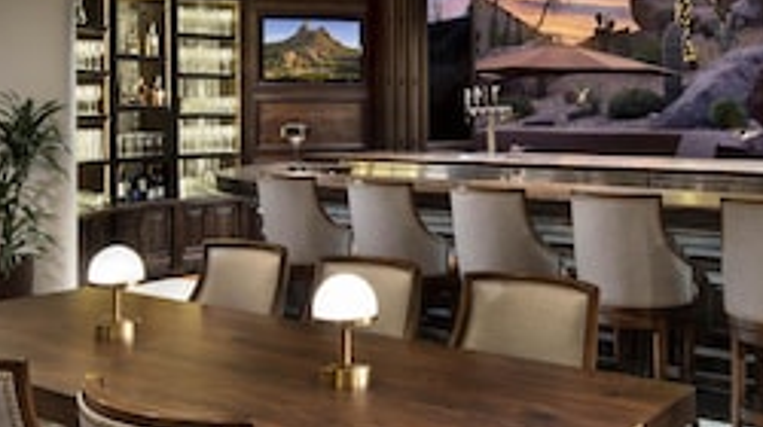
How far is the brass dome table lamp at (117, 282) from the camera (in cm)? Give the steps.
Opposite edges: (121, 244), (104, 340)
Real span ≈ 27.3 cm
Span in pixels = √((121 - 104)² + (340 - 244)²) = 97 px
Focal length ≈ 1020 px
Distance = focal length × real span / span in pixels = 1020 × 27.3 / 97 = 287.1 cm
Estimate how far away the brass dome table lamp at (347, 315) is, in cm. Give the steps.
Opposite edges: (344, 272), (344, 389)
Real span ≈ 26.6 cm
Span in pixels = 389 - 272 = 117 px
Distance = focal length × real span / span in pixels = 1020 × 26.6 / 117 = 231.9 cm
